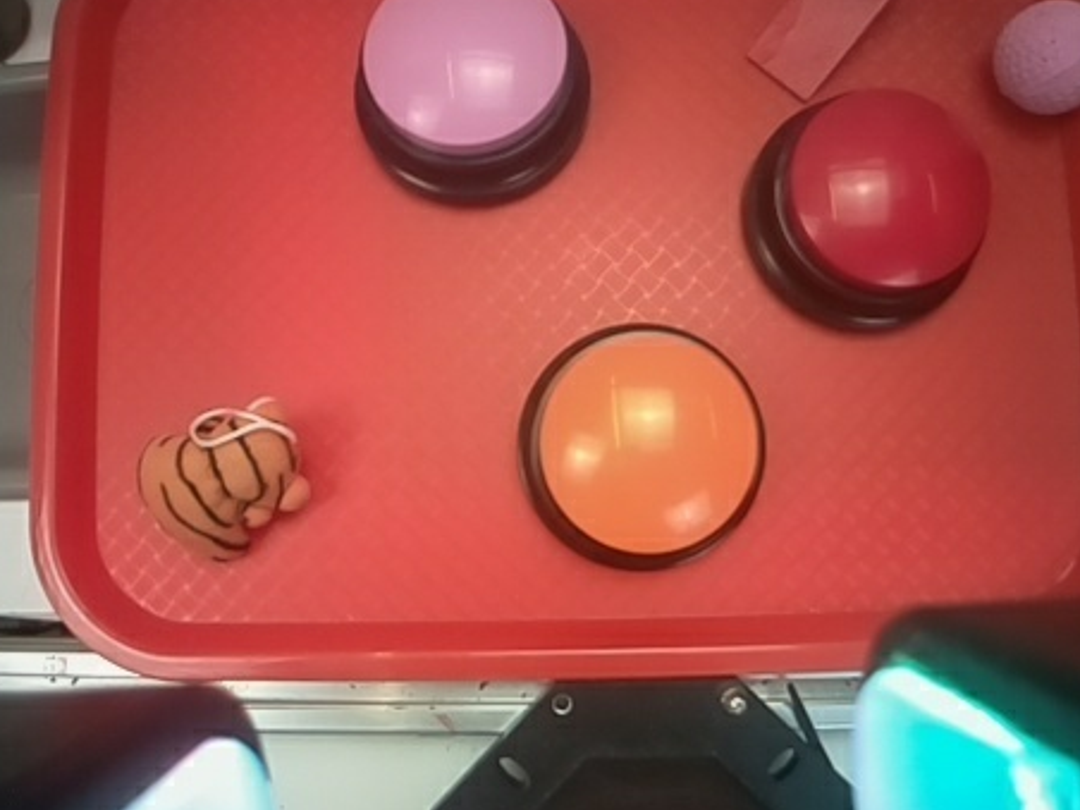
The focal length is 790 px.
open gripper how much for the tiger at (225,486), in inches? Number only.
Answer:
2.1
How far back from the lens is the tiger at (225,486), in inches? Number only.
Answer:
10.3
